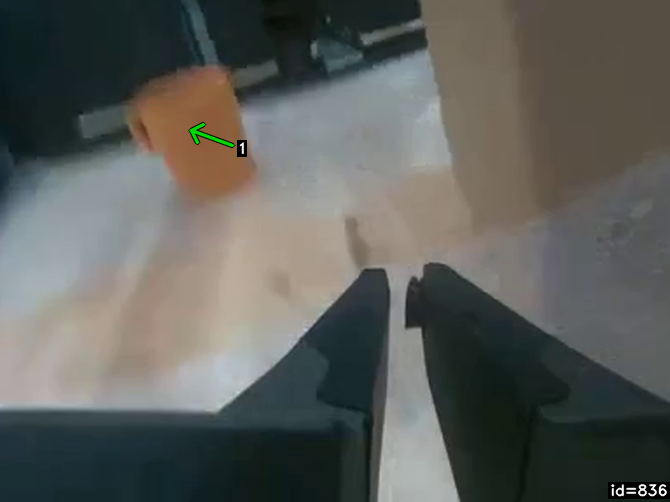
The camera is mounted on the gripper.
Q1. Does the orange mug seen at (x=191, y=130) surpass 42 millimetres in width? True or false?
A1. True

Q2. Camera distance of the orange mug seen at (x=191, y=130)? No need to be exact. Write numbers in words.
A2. Four hundred ninety-three millimetres

